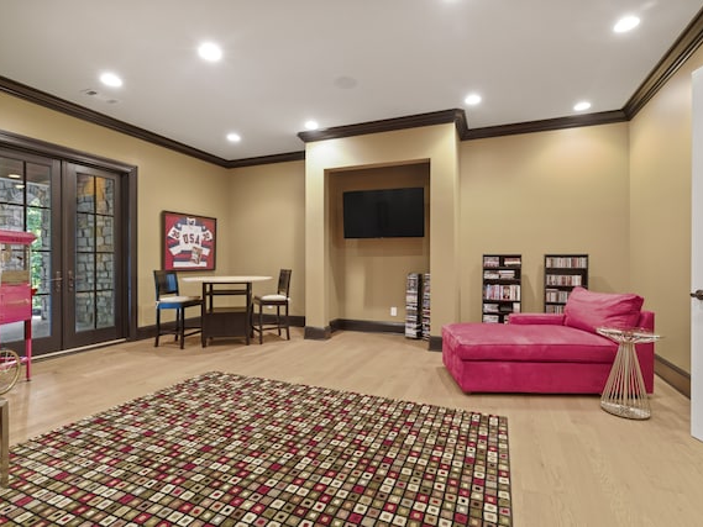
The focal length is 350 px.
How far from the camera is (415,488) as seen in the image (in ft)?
5.70

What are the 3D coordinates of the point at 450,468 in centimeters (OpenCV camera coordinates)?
(54, 110, 189)

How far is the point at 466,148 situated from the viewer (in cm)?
511

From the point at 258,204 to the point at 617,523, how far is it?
6.16 m

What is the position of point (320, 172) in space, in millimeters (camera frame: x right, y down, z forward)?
(-445, -1341, 5222)

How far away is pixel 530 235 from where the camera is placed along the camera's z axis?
4.78 metres

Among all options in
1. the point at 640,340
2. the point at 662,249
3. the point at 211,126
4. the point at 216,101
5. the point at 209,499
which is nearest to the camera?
the point at 209,499

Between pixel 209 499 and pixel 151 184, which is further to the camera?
pixel 151 184

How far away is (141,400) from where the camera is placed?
292 centimetres

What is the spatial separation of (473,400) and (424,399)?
1.33 feet

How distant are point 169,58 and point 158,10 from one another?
676mm

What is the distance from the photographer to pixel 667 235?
3322 mm

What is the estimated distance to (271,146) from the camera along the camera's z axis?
583 cm

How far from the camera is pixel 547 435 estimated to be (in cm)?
228

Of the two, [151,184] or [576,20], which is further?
[151,184]

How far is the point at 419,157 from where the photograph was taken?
464 centimetres

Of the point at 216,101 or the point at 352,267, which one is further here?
the point at 352,267

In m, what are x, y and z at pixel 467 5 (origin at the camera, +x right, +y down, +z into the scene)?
(0.85, -1.88, 2.56)

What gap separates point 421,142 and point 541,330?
108 inches

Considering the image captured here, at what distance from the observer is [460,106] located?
4.28m

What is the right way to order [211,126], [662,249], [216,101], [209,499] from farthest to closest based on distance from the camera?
[211,126] > [216,101] > [662,249] > [209,499]

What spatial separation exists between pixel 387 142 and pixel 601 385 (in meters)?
3.65

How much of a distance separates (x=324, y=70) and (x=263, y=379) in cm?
307
